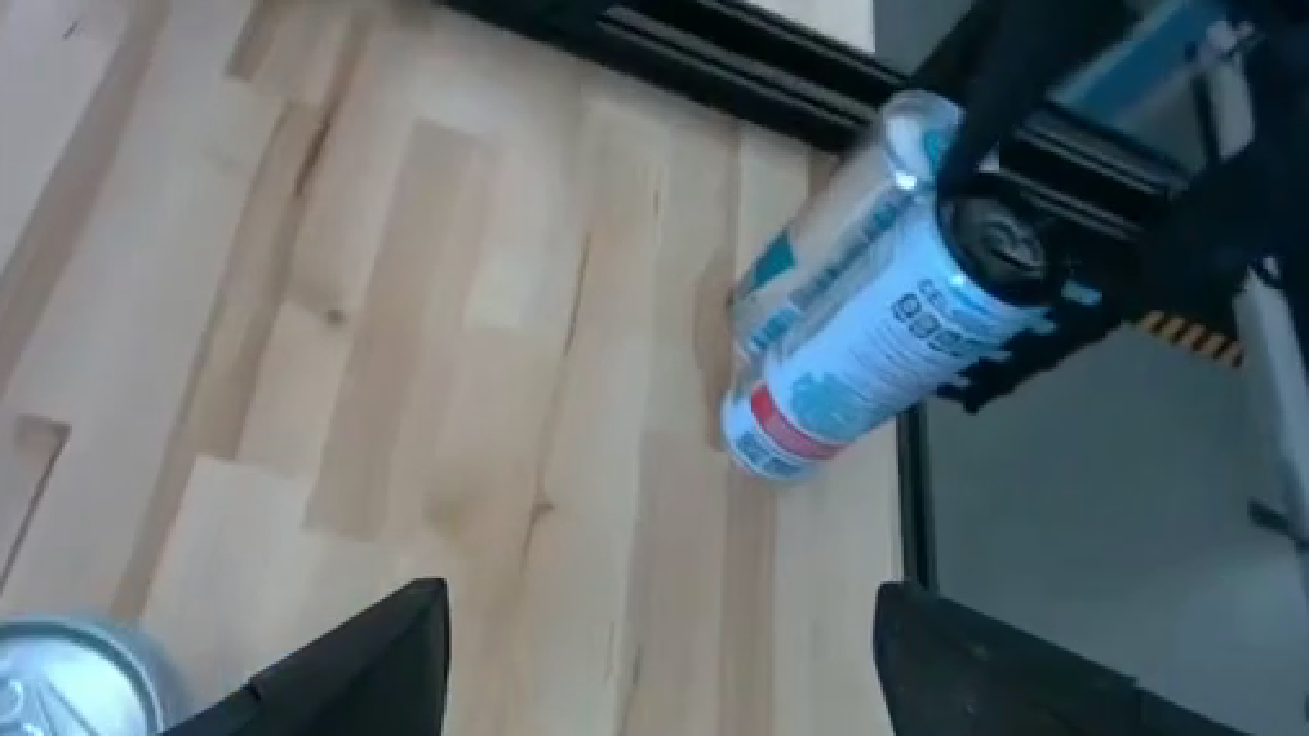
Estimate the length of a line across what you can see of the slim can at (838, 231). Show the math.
True span ≈ 14.4 cm
Edge pixels: (737, 353), (947, 101)
Apparent span = √((947 - 737)² + (353 - 101)²) = 328 px
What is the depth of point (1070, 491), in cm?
166.4
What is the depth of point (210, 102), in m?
0.374
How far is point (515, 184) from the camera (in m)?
0.415
